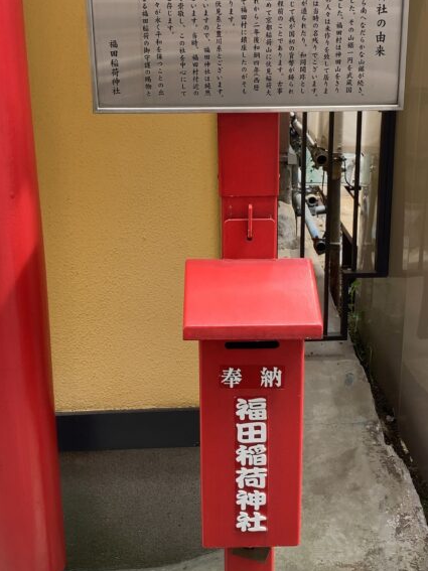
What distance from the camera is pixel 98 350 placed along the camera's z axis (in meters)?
3.45

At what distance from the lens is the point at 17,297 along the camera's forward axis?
2.67m

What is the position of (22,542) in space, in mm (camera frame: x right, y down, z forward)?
(-693, 931, 2902)

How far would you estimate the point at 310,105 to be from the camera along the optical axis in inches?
93.0

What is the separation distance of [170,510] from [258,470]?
4.04ft

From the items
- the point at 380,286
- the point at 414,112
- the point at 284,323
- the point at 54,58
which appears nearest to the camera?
the point at 284,323

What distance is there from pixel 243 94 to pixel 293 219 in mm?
5230

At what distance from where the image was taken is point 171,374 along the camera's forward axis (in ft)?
11.4

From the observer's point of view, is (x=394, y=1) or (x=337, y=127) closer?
(x=394, y=1)

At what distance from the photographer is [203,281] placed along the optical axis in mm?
2461

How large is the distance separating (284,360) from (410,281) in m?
2.06

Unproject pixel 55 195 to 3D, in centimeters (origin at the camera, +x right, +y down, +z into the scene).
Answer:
(-65, -37, 323)

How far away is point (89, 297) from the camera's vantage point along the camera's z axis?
3.37 meters

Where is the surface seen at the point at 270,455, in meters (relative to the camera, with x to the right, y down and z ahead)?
(0.18, 0.55, 2.54)

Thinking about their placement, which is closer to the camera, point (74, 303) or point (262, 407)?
point (262, 407)

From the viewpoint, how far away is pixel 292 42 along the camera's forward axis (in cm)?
231

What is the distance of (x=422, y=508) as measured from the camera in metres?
3.90

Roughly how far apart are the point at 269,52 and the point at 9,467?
1686 millimetres

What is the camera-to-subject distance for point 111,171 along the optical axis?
3.21 metres

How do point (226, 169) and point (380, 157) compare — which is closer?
point (226, 169)

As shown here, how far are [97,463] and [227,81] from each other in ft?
6.41

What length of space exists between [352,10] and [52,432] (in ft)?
6.00

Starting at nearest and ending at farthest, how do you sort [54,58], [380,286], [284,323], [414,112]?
[284,323] < [54,58] < [414,112] < [380,286]
